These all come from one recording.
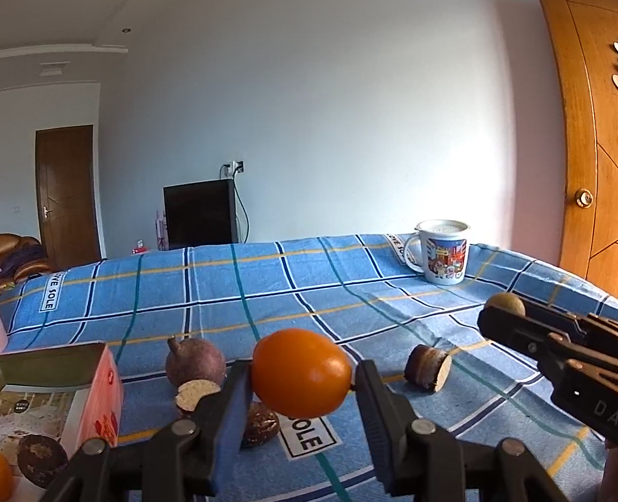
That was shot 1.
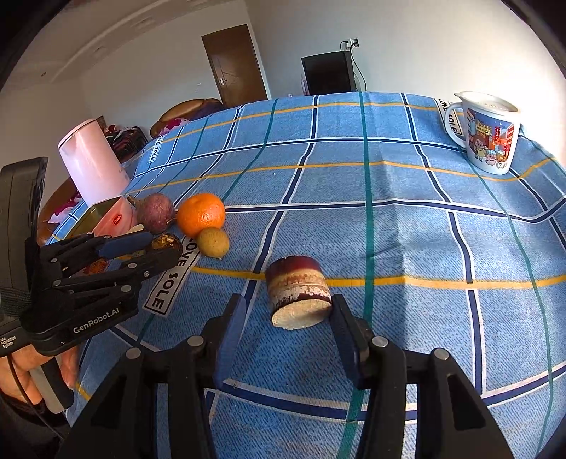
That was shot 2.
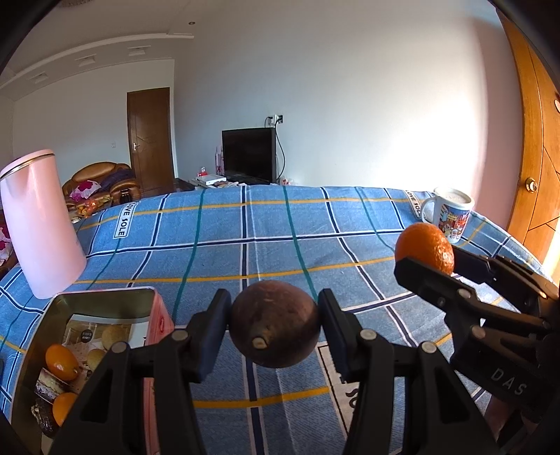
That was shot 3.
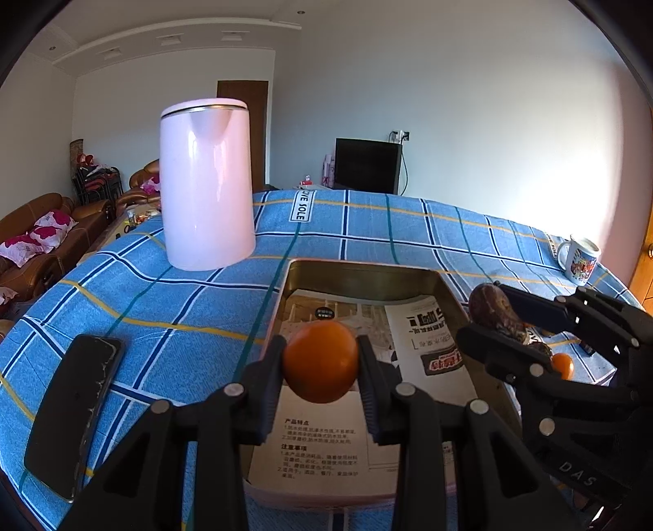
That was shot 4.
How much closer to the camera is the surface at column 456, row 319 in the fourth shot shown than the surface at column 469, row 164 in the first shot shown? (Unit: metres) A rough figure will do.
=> 0.88 metres
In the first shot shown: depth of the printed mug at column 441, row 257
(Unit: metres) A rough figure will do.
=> 0.48 metres
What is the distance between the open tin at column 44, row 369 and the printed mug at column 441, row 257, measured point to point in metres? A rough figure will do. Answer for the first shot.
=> 0.55 metres
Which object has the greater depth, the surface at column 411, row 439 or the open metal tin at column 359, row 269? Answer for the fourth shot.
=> the open metal tin at column 359, row 269
